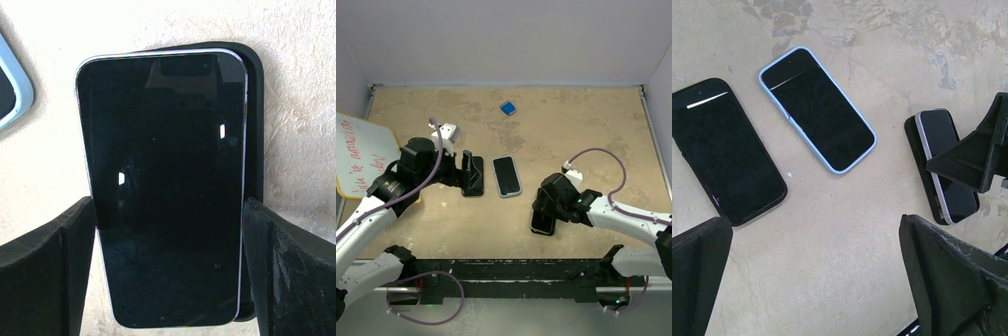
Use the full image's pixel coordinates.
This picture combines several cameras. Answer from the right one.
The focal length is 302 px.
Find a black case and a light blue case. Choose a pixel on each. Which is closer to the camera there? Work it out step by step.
Black case: pixel (721, 150), depth ~ 31.2 cm
Light blue case: pixel (817, 109), depth ~ 35.3 cm
Comparison: 31.2 < 35.3
Closer to the camera: black case
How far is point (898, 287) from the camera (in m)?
0.368
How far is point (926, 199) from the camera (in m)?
0.398
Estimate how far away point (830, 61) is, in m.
0.379
